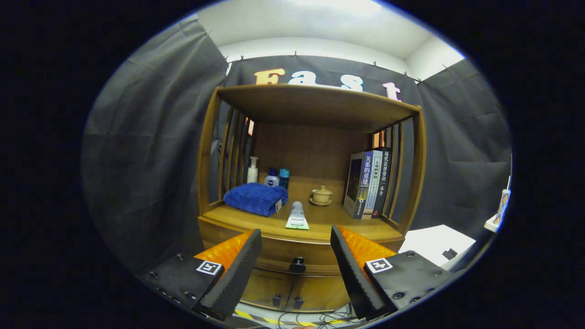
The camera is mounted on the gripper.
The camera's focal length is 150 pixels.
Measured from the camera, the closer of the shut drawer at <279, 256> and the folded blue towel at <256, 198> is the shut drawer.
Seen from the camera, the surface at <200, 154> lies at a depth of 0.323 m.
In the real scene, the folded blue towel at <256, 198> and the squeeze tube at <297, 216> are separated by 0.140 m, point to point.
